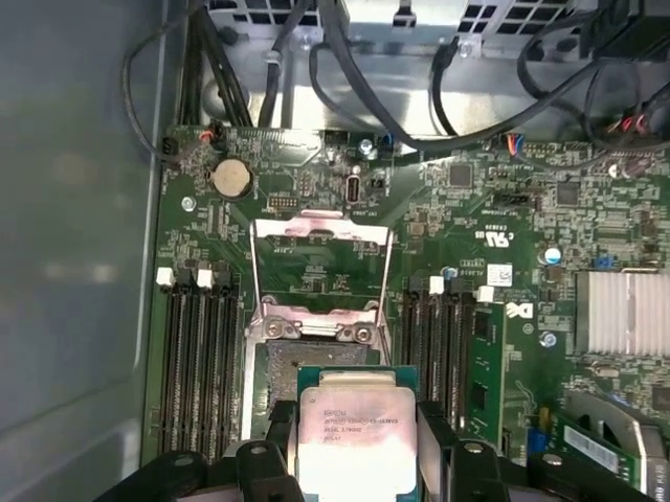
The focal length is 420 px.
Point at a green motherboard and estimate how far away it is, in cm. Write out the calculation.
Position in the image: (464, 260)
Edges: (153, 295), (579, 297)
Span in the image = √((579 - 153)² + (297 - 295)²) = 426 px
Real span ≈ 22.6 cm
Distance from the camera = focal length × real span / span in the image = 420 × 22.6 / 426 = 22.3 cm
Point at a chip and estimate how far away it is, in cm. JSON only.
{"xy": [459, 172], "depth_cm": 22.3}
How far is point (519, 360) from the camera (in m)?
0.217
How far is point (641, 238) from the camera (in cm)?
21.9
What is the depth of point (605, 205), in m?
0.221
